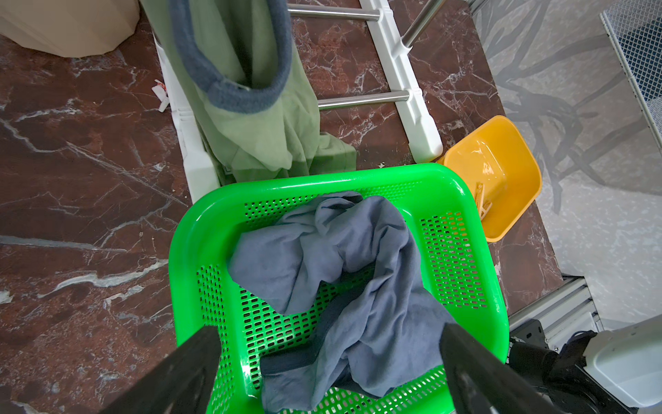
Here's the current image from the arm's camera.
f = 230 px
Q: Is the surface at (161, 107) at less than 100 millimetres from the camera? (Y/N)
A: N.
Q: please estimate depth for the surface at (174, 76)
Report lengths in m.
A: 0.279 metres.
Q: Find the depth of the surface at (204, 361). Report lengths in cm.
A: 8.5 centimetres.
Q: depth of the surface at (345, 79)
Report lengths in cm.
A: 42.3 centimetres.
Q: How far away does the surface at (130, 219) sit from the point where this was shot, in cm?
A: 26.9 centimetres.
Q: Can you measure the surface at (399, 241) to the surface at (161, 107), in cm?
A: 33.2 centimetres.
